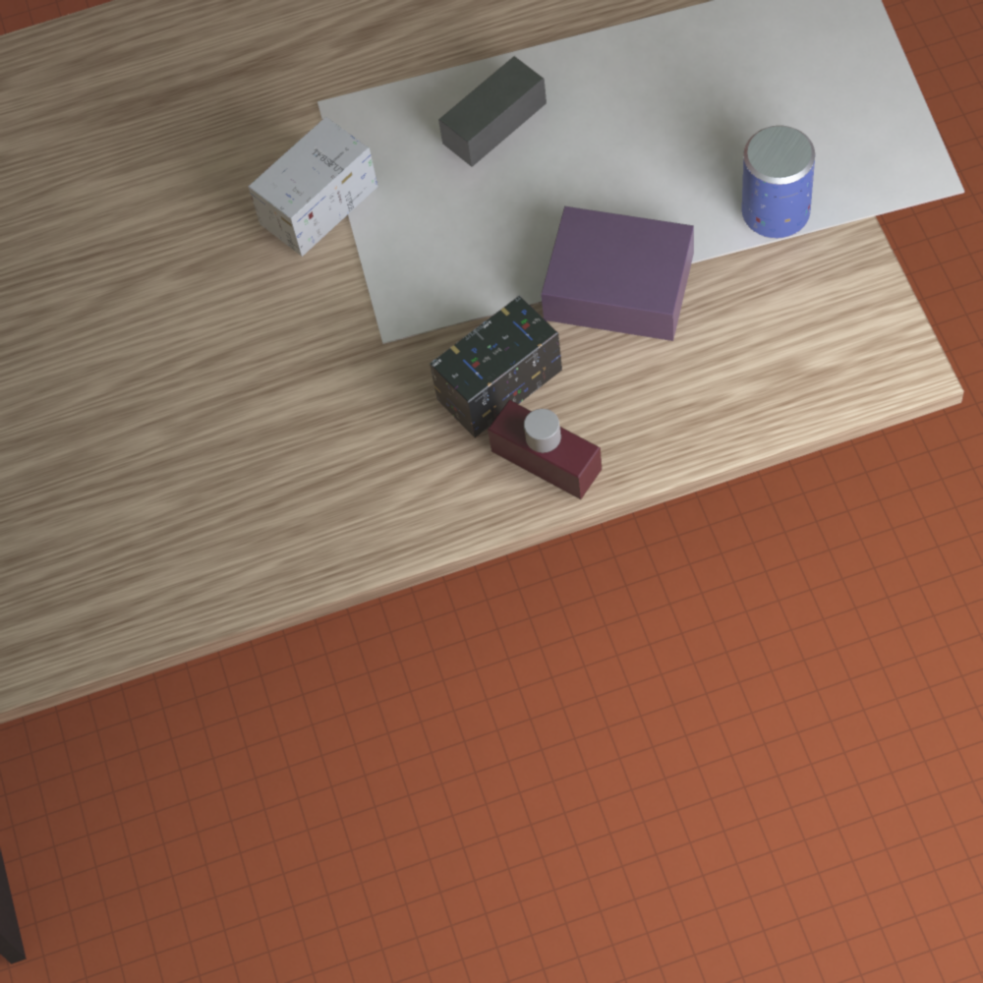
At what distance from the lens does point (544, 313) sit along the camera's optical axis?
2.32 m

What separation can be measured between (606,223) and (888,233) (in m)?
0.96

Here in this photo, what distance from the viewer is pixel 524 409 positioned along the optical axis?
223.3 cm

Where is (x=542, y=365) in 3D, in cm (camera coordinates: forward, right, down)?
(226.7, 5.2, -13.1)

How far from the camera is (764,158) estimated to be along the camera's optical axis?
89.52 inches

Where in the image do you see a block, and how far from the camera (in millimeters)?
[552,465], 2204 millimeters

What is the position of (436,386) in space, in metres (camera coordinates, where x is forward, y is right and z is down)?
(2.271, -0.057, -0.109)

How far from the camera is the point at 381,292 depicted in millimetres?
2368

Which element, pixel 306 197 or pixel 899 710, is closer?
pixel 306 197

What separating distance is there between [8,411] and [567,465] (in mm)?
613

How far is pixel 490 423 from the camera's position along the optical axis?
227.8cm

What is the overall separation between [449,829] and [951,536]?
30.57 inches

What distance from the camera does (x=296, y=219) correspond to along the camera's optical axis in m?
2.34

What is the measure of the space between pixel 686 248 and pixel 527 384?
22.2 cm

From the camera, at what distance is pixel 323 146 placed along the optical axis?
2372 mm

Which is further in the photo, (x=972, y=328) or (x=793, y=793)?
(x=972, y=328)

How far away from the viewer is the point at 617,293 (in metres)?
2.28

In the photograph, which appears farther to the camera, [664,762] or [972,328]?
[972,328]
